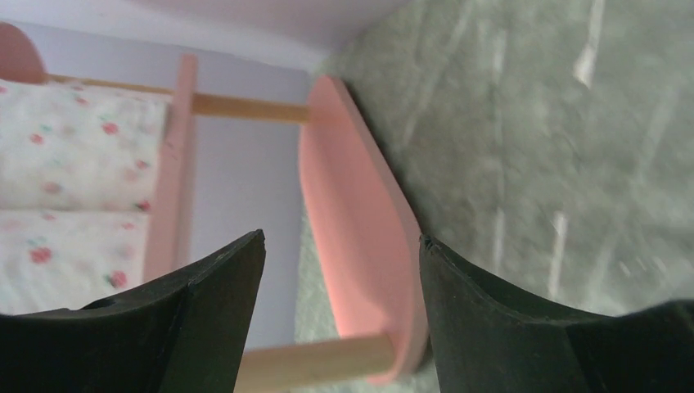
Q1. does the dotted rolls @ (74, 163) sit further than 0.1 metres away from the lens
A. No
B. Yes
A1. B

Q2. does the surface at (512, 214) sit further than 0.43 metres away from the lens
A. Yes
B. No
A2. B

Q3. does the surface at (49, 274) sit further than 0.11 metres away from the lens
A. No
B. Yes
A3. B

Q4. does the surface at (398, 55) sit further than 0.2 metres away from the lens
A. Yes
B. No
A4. A

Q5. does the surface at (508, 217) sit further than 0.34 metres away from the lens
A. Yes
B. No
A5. B

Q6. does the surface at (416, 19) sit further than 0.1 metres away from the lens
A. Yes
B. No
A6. A

